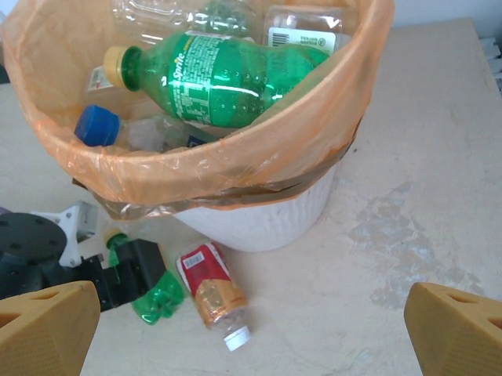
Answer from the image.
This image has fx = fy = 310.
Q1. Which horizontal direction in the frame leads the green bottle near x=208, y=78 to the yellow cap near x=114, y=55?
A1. left

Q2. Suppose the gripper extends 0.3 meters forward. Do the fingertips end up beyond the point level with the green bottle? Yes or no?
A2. Yes

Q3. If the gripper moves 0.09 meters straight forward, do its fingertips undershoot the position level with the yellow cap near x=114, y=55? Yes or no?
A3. Yes

